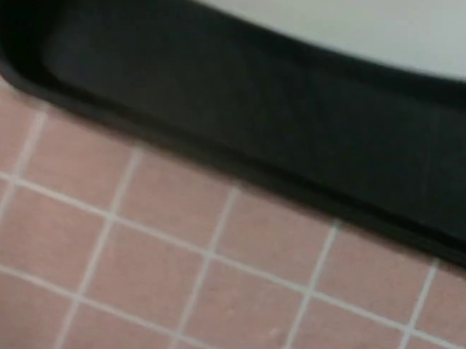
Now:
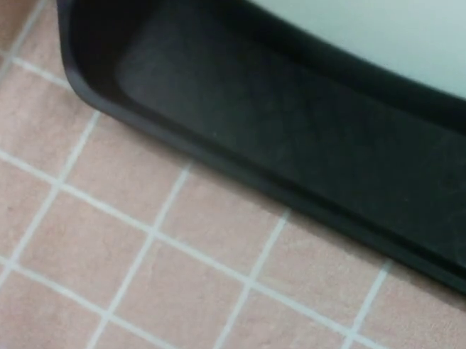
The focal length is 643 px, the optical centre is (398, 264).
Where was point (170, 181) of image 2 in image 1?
[123, 166]
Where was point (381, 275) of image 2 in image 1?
[331, 235]
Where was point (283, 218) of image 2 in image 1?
[235, 191]
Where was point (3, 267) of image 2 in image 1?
out of view
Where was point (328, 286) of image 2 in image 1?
[282, 250]
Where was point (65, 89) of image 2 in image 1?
[8, 89]
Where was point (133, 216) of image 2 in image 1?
[90, 203]
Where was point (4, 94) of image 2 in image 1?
out of view
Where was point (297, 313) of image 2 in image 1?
[256, 277]
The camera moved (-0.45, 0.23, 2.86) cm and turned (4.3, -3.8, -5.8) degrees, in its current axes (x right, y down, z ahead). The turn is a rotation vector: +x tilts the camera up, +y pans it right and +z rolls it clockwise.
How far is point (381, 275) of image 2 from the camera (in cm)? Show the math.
Match in image 1: (331, 235)
Lens distortion: small
Without the rotation = (331, 235) rotated by (-4.3, 3.8, 5.8) degrees = (375, 279)
Disparity in x = 375 − 381 = -6 px, too small to triangulate
Estimated depth ≈ 27.1 cm
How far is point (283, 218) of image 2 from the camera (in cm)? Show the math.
Match in image 1: (235, 191)
Lens distortion: small
Without the rotation = (235, 191) rotated by (-4.3, 3.8, 5.8) degrees = (286, 227)
Disparity in y = 227 − 218 = 9 px, too small to triangulate
Estimated depth ≈ 27.7 cm
